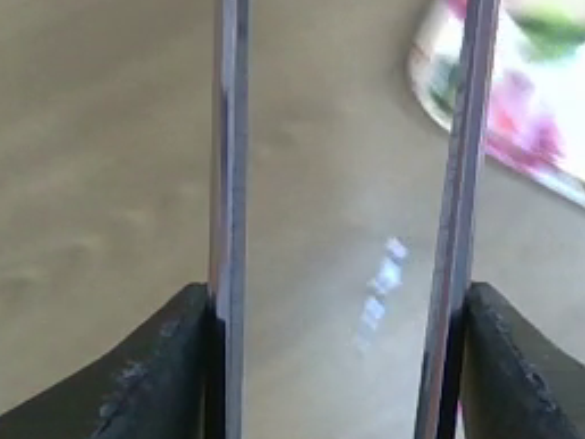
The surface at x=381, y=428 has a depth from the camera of 14.7 inches.
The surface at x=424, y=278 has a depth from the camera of 14.5 inches.
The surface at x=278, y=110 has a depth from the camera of 14.3 inches.
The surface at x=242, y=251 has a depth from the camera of 14.5 inches.
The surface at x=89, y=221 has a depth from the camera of 14.4 inches.
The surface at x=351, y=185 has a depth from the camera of 14.4 inches.
